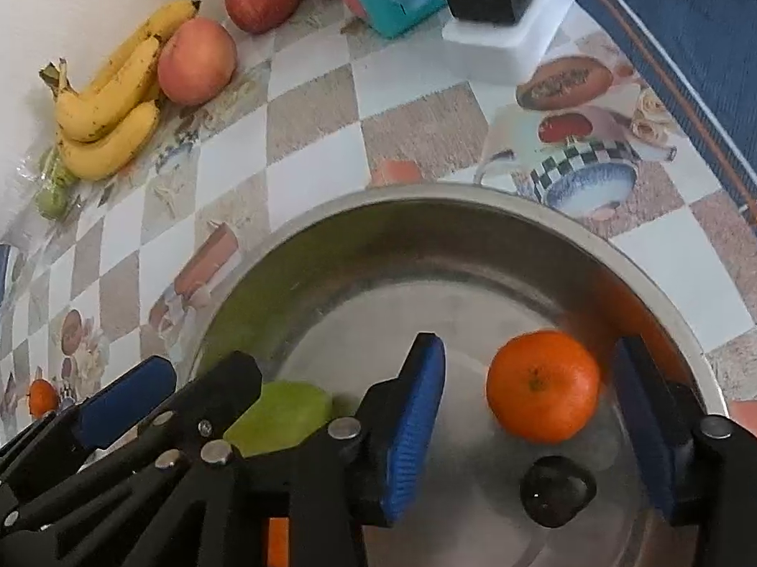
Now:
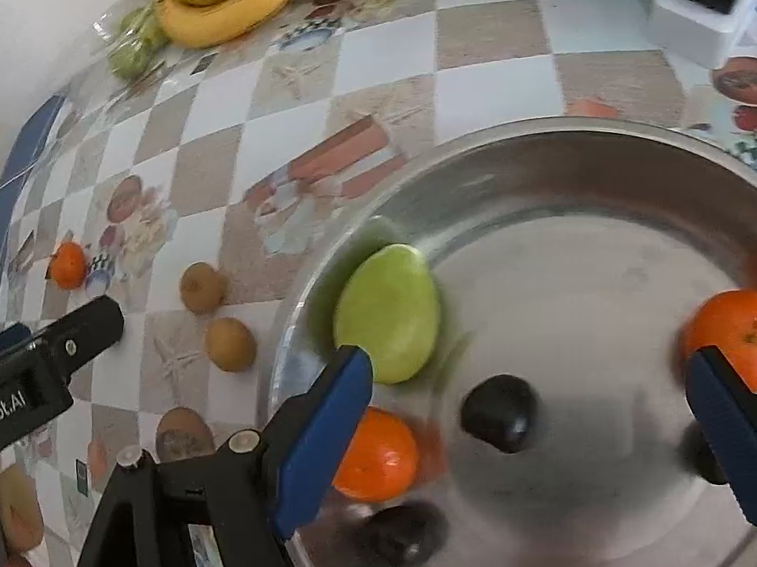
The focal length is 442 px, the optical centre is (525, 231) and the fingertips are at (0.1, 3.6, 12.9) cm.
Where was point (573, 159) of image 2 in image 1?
[361, 234]
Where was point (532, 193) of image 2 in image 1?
[341, 273]
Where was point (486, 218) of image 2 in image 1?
[311, 304]
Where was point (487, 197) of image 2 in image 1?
[304, 286]
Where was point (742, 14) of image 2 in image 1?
[541, 16]
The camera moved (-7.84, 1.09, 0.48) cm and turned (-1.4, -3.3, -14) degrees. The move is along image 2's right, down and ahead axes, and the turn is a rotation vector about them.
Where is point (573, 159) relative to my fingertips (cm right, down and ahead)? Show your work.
Match in image 1: (361, 234)
Lens distortion: small
Without the rotation = (361, 234) rotated by (1.4, 3.3, 14) degrees = (394, 187)
Disparity in x = 394 - 573 = -179 px
Pixels from centre = 394 - 525 = -131 px
Depth = (focal length * move right - pixels from centre * move ahead) / disparity = (442 * (-7.84) - (-131) * 0.48) / (-179) = (-3465.28 - (-62.88)) / (-179) = -3402.4 / (-179) = 19.0 cm
Right of the camera = (x - centre x) * depth / focal length = (573 - 525) * 19.0 / 442 = 2.1 cm
Down from the camera = (y - centre y) * depth / focal length = (159 - 231) * 19.0 / 442 = -3.1 cm
From the fingertips = (right, down, depth) - fingertips = (2.1, -3.1, 19.0) - (0.1, 3.6, 12.9) = (2.0, -6.7, 6.1) cm
Between the fingers? no
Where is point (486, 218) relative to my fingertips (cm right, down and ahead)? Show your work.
Match in image 1: (311, 304)
Lens distortion: too large to triangulate
Depth by eye ≈ 19.0 cm
Right of the camera = (x - centre x) * depth / focal length = (486 - 525) * 19.0 / 442 = -1.7 cm
Down from the camera = (y - centre y) * depth / focal length = (218 - 231) * 19.0 / 442 = -0.6 cm
From the fingertips = (right, down, depth) - fingertips = (-1.7, -0.6, 19.0) - (0.1, 3.6, 12.9) = (-1.8, -4.2, 6.1) cm
Between the fingers? no
